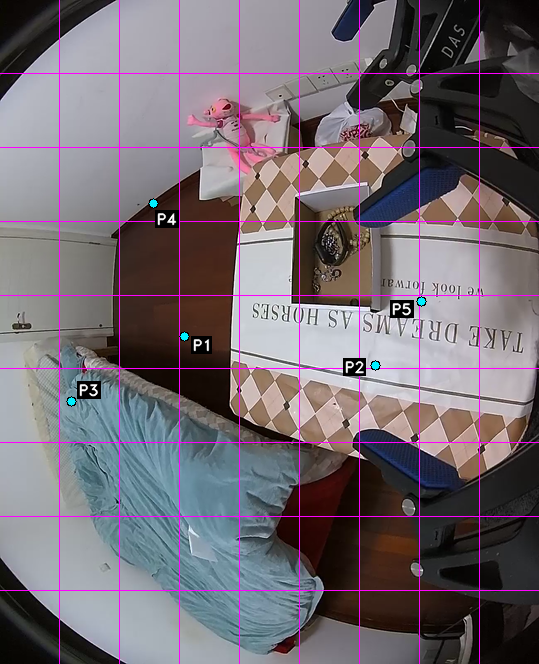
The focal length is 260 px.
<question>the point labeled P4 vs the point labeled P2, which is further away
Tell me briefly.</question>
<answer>The more distant is the point labeled P4.</answer>
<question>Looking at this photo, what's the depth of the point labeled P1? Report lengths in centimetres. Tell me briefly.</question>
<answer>About 137 cm from the camera.</answer>
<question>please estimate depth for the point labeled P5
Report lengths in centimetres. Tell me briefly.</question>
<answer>Somewhere near 33 cm.</answer>
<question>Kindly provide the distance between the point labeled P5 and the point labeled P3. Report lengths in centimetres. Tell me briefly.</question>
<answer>Just about 168 cm.</answer>
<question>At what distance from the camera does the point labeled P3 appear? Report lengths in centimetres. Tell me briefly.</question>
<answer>The camera is 107 cm from the point labeled P3.</answer>
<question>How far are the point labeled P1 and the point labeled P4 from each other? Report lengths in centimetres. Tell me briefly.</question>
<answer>~102 cm</answer>
